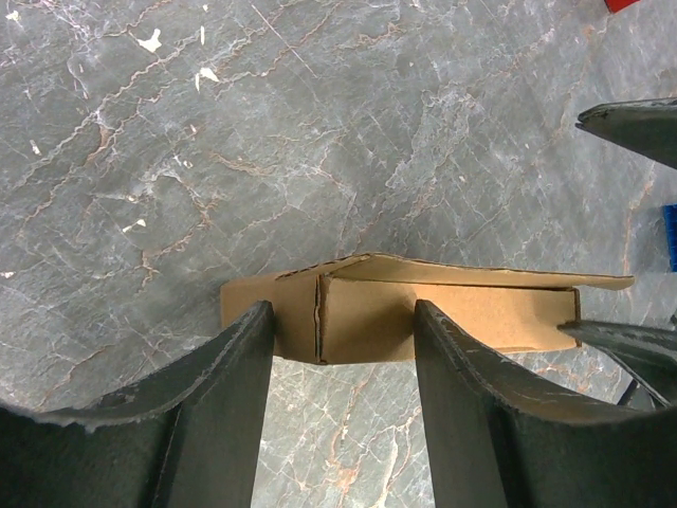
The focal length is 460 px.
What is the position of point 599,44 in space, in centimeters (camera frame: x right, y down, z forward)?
(22.2, -17.8, 38.1)

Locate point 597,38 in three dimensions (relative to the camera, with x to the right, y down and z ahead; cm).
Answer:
(22.0, -18.3, 38.0)

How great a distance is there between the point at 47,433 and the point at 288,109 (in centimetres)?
19.8

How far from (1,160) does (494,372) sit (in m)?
0.173

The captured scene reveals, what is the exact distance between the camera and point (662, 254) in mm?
413

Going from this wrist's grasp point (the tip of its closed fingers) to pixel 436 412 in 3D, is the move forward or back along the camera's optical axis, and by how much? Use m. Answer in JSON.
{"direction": "back", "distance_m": 0.041}

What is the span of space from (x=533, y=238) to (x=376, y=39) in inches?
6.64

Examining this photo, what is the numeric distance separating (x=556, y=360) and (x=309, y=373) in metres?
0.197

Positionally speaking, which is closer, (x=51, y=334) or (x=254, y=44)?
(x=51, y=334)

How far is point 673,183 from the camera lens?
43.7 centimetres

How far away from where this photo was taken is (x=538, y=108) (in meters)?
0.328

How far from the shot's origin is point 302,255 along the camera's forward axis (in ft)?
0.717

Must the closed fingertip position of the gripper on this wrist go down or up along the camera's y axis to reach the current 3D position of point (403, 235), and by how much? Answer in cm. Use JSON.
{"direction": "up", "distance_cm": 2.9}

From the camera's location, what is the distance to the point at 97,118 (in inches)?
6.97

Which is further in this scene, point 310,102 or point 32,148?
point 310,102

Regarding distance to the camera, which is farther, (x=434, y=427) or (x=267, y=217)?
(x=267, y=217)

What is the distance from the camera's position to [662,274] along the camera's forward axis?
410mm

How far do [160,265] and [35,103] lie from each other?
0.073m

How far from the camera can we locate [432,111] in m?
0.271

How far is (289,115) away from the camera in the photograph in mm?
221

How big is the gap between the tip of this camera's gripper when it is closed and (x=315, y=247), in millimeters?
78

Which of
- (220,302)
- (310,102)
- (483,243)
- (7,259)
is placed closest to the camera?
(7,259)

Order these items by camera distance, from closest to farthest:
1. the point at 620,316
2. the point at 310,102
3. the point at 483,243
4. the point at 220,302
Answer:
the point at 220,302, the point at 310,102, the point at 483,243, the point at 620,316

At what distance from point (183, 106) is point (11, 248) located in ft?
0.278

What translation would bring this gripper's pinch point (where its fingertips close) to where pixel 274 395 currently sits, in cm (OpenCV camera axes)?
(-3.0, 4.5, 5.7)

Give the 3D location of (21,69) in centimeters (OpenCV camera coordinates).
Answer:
(-11.4, -6.6, 16.5)

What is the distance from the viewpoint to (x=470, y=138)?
0.286 meters
